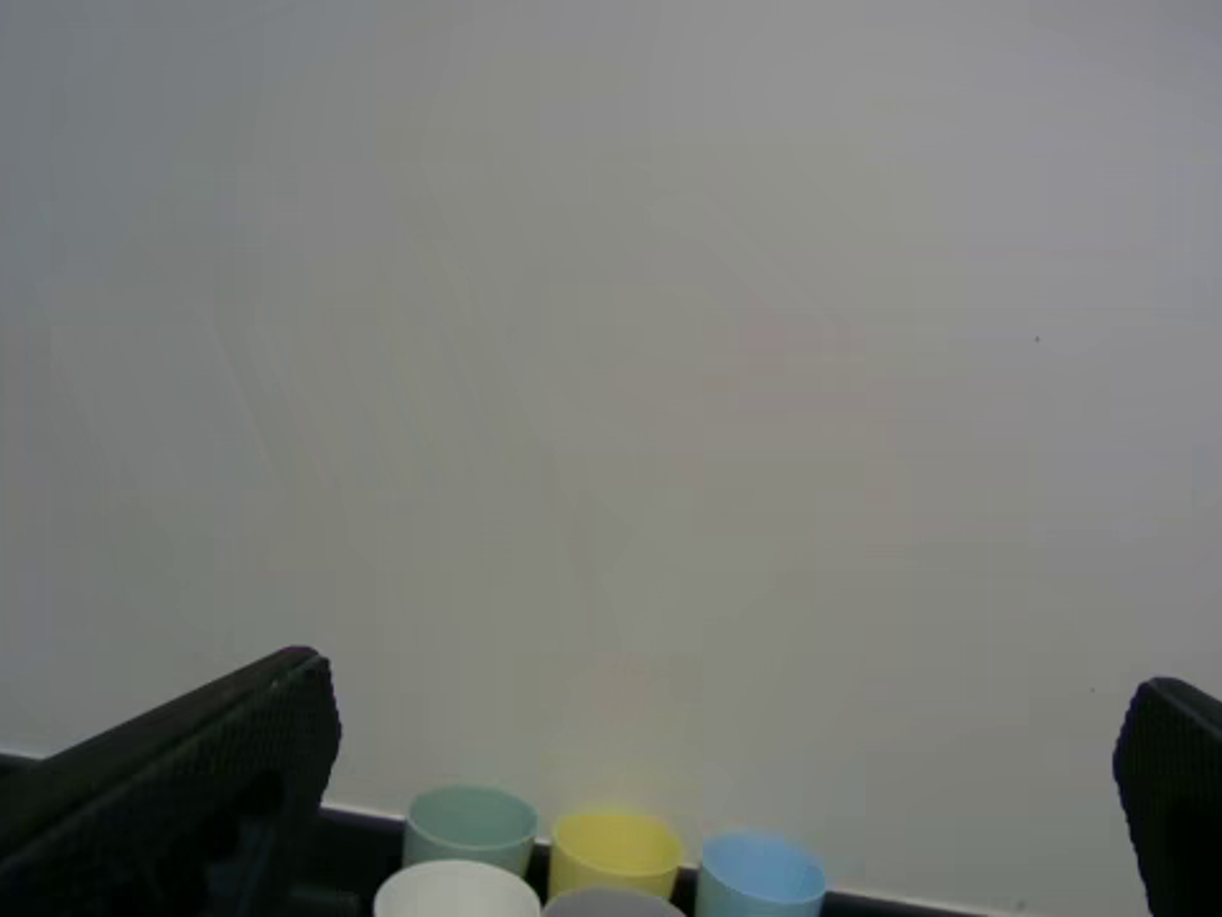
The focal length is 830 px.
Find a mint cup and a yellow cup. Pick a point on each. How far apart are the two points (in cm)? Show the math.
Mint cup: at (474, 824), depth ≈ 52.1 cm
Yellow cup: at (614, 857), depth ≈ 51.7 cm
Offset across the image ≈ 9.1 cm
Depth offset = 52.1 - 51.7 = 0.4 cm
Straight-line distance = sqrt(offset across the image^2 + depth offset^2) = sqrt(9.1^2 + 0.4^2) = 9.1 cm
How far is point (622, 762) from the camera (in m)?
0.562
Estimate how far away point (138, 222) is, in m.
0.515
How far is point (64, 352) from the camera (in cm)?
52.2
